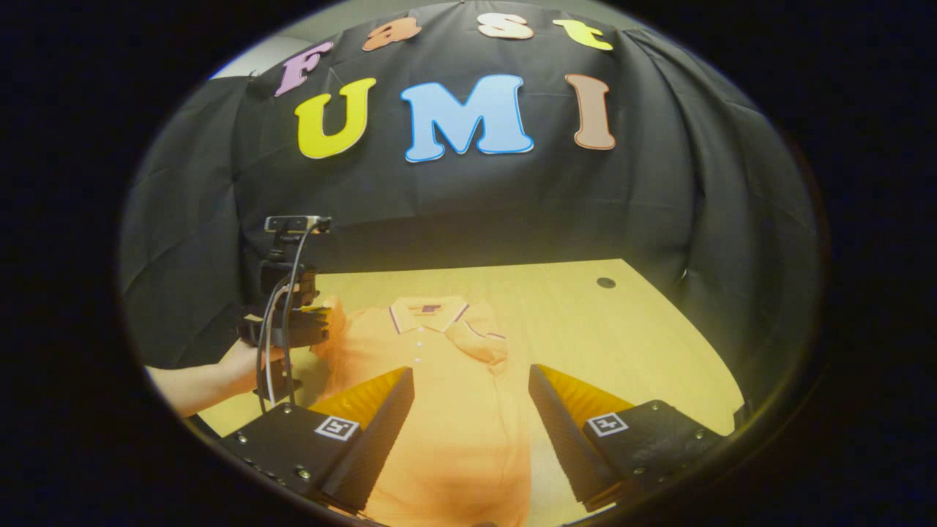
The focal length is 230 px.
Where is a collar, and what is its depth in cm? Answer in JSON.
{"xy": [434, 313], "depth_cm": 48.1}
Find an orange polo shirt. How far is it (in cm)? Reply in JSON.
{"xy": [463, 438], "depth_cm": 22.7}
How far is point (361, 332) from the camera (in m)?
0.427
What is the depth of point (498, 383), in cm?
31.4
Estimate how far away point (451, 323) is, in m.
0.455
